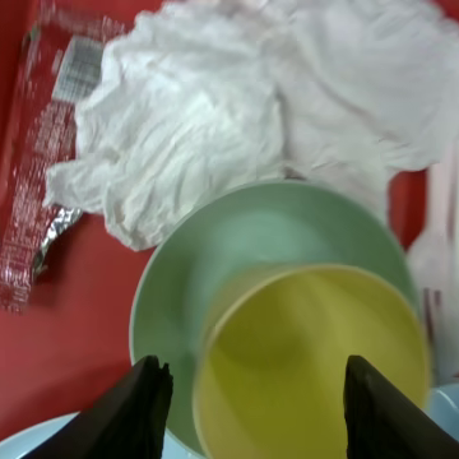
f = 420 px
fingertips → the yellow cup at (297, 316) (centimetres): 11.5
sideways offset of the pale green bowl at (279, 222) from fingertips (centimetres; positive means right): 1.1
fingers to the pale green bowl at (279, 222) forward along the tool axis (centimetres): 11.2
